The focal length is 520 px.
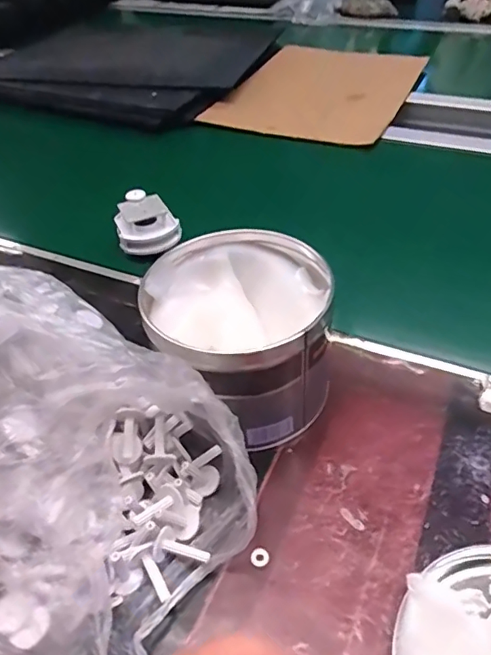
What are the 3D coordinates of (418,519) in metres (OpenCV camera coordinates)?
(0.108, 0.119, 0.324)

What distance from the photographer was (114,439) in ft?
1.11

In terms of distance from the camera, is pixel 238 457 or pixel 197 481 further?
pixel 197 481

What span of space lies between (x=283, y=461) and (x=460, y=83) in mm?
1598

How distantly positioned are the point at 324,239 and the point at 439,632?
23.92 inches

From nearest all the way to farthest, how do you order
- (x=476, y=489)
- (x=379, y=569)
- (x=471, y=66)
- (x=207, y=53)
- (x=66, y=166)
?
(x=379, y=569), (x=476, y=489), (x=207, y=53), (x=66, y=166), (x=471, y=66)

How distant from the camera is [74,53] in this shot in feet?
3.26

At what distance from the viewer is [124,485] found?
1.082 feet

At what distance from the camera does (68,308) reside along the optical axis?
36.4 cm

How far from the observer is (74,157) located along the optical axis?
1.00m

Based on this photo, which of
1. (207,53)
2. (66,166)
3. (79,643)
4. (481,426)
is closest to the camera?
(79,643)

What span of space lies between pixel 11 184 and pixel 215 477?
88.9cm

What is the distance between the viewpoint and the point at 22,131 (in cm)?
97.3

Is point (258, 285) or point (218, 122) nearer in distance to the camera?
point (258, 285)

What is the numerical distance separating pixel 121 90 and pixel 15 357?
0.65 m

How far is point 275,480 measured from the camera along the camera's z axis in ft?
1.14

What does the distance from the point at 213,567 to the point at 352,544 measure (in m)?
0.09

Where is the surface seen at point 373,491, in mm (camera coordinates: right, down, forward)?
(83, 107, 339)

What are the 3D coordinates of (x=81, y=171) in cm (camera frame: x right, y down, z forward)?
(-31.9, -30.5, 101.3)

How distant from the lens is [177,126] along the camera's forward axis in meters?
0.79

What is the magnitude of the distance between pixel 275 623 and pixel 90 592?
104 millimetres

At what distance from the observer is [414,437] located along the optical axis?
1.206 ft

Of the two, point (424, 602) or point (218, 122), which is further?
point (218, 122)
